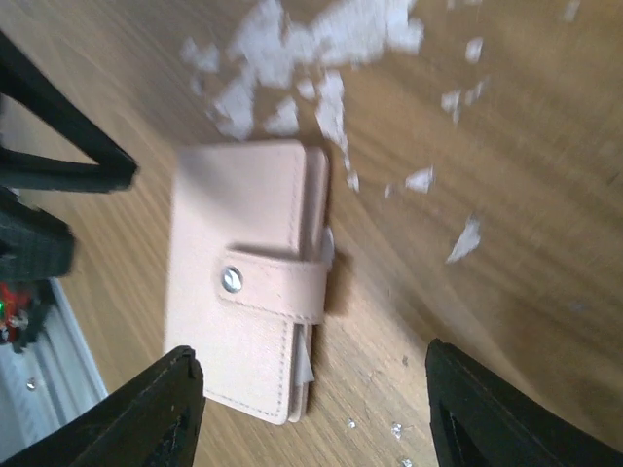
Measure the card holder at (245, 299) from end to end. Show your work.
Actual span ≈ 10.4 cm
Opposite edges: (241, 410), (254, 143)
Span in pixels = √((254 - 241)² + (410 - 143)²) = 267 px
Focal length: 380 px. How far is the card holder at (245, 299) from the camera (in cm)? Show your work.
Depth = focal length · actual span / span in pixels = 380 · 10.4 / 267 = 14.8 cm
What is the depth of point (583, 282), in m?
0.099
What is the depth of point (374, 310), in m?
0.133
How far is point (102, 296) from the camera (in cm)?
24.2
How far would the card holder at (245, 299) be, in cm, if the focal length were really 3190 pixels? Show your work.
Depth = focal length · actual span / span in pixels = 3190 · 10.4 / 267 = 124.3 cm
